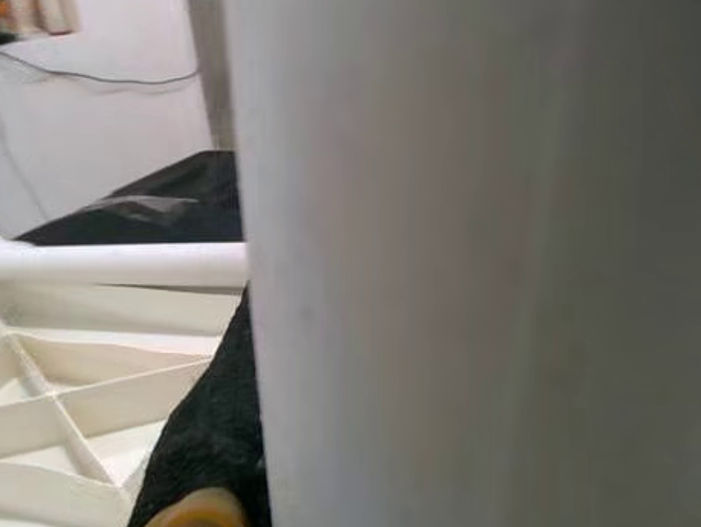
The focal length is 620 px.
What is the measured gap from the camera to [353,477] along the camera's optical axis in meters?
0.062

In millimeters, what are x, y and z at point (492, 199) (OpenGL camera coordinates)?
(11, 5, -47)

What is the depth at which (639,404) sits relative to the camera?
2.10 inches

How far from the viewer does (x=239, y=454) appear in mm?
70

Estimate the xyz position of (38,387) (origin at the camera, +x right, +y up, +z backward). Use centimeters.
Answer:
(-15.4, -6.1, -31.1)

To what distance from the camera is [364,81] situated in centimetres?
4.8

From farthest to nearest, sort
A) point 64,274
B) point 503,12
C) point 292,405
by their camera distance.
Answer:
point 64,274
point 292,405
point 503,12

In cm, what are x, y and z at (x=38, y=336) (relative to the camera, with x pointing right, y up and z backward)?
(-16.6, -3.9, -33.5)

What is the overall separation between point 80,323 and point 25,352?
0.131ft

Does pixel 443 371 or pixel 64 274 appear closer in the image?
pixel 443 371

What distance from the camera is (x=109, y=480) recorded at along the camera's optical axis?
0.258m

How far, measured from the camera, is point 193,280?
0.347 m

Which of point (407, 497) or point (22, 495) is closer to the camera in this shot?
point (407, 497)

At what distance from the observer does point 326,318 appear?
0.190 ft

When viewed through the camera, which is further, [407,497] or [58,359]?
[58,359]

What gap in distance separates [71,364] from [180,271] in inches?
2.86

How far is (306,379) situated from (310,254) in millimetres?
13

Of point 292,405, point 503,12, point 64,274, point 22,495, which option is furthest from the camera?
point 64,274

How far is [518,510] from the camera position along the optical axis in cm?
6.0

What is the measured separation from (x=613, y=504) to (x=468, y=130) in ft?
0.126

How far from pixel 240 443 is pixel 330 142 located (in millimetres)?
37

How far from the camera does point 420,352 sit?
5.5cm

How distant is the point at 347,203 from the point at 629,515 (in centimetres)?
4.0
